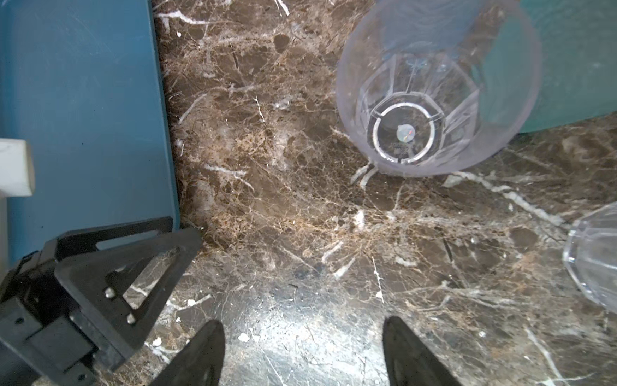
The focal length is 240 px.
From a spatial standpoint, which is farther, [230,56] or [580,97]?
[230,56]

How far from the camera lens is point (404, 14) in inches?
4.85

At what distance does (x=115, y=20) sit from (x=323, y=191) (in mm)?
316

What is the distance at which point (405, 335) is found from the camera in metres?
0.08

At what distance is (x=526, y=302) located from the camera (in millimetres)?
168

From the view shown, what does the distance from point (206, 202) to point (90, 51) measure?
0.24 metres

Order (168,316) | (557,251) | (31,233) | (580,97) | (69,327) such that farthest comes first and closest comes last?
1. (31,233)
2. (168,316)
3. (557,251)
4. (69,327)
5. (580,97)

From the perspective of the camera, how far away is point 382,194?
195 mm

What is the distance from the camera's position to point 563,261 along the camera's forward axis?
16.4cm

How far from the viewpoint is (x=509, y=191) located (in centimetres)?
17.4

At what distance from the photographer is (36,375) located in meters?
0.13

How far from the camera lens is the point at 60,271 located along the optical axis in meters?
0.12

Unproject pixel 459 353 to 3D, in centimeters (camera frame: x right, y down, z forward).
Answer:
(11.1, 11.1, 17.6)

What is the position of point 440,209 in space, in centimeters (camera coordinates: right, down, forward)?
(10.1, 1.2, 18.4)

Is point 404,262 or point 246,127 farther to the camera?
point 246,127

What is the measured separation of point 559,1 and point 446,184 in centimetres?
11.3

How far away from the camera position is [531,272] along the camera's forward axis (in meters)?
0.17

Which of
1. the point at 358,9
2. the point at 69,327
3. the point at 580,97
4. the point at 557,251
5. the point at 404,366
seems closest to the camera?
the point at 404,366

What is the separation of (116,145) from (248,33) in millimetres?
190

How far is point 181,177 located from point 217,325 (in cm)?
19.4

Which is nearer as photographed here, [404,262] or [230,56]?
[404,262]

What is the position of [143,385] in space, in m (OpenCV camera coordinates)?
(-0.172, 0.187, 0.242)

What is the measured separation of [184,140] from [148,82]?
81mm
